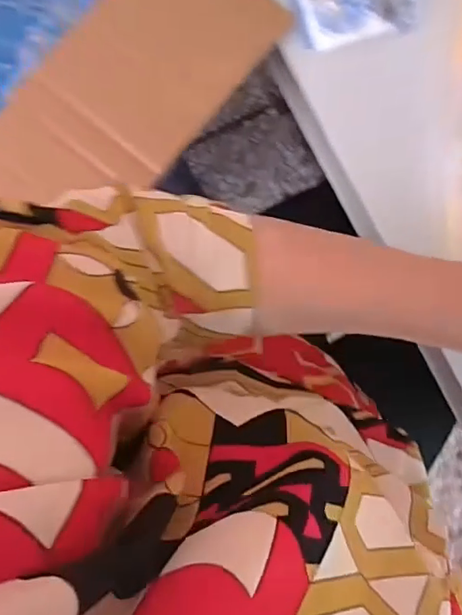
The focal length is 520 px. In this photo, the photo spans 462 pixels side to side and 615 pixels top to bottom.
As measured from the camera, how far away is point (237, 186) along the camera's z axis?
41.74 inches

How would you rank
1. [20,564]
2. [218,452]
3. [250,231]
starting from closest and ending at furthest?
1. [20,564]
2. [218,452]
3. [250,231]

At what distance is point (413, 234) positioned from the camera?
0.40 metres

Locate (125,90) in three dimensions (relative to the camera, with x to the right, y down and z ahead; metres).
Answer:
(-0.079, -0.164, 0.388)

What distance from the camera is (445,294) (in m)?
0.22

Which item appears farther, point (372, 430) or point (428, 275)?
point (372, 430)

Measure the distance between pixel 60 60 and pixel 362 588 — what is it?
0.39m

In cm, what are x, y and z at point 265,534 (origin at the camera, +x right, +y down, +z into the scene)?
(1.0, 6.6, 15.1)

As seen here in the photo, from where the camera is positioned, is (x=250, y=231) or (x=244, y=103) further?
(x=244, y=103)

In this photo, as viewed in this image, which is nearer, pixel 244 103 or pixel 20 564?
pixel 20 564

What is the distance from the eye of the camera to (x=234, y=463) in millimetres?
206

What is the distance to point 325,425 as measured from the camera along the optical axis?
325 millimetres

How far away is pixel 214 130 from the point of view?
1087 millimetres

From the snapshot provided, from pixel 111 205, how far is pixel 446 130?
28.9 cm

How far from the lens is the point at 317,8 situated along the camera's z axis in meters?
0.41

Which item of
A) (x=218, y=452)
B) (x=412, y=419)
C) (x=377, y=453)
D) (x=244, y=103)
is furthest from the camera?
(x=244, y=103)

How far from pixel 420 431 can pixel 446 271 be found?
0.46 metres

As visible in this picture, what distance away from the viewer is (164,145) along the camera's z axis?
388 millimetres

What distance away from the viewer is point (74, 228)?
0.690ft

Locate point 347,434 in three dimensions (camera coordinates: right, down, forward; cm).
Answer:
(7.3, 8.0, 32.5)

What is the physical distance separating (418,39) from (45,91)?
289 mm

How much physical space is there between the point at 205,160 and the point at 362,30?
685mm
